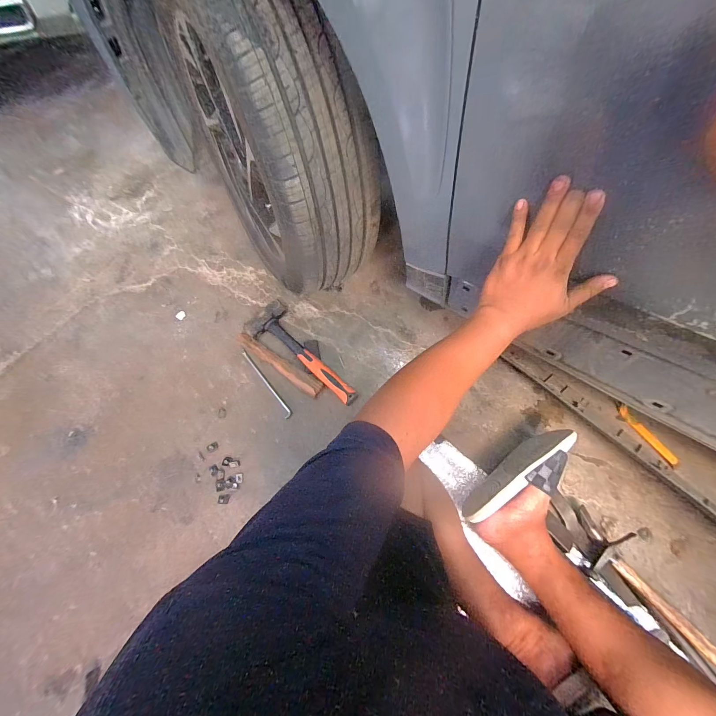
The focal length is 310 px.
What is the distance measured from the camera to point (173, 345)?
93.6 cm

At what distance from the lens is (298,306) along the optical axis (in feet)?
3.149

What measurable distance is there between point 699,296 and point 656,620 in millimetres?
652

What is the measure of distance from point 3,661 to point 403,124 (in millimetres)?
1176

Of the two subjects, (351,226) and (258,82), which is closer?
(258,82)

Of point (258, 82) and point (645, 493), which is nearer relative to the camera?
point (258, 82)

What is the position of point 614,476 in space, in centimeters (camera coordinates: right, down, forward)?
(59.8, 27.6, 72.1)

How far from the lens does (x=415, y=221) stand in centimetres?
53.0

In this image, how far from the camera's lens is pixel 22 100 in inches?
65.63

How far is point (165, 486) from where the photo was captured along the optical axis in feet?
2.427

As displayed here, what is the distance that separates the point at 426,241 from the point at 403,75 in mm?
240

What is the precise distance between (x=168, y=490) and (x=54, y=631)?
0.312m

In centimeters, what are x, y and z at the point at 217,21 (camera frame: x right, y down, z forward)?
(-19.5, -46.7, 42.9)

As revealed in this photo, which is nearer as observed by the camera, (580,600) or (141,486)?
(580,600)

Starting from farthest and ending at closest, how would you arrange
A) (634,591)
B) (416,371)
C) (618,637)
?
(634,591), (618,637), (416,371)

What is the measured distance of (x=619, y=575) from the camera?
624 millimetres

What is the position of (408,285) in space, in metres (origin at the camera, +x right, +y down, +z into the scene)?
(0.115, -0.164, 0.696)

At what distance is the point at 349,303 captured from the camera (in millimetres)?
964

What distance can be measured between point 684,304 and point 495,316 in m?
0.215

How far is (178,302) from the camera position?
3.305 ft

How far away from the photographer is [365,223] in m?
0.641

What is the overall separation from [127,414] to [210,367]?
24.2cm

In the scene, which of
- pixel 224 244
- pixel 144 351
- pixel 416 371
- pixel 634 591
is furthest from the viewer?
pixel 224 244
